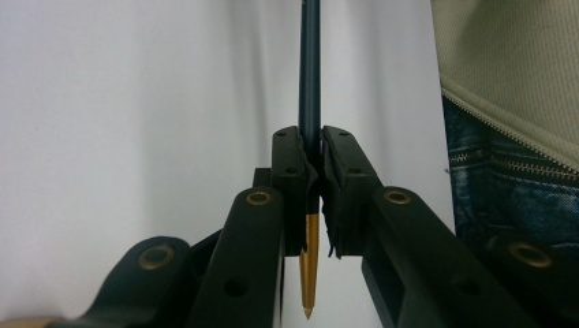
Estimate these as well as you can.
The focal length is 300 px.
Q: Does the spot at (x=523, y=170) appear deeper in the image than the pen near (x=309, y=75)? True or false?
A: True.
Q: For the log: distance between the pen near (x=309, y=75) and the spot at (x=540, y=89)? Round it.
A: 7 inches.
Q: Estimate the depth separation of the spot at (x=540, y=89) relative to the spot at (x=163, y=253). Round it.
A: 5 inches.
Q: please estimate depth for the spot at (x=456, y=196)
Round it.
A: 9 inches.
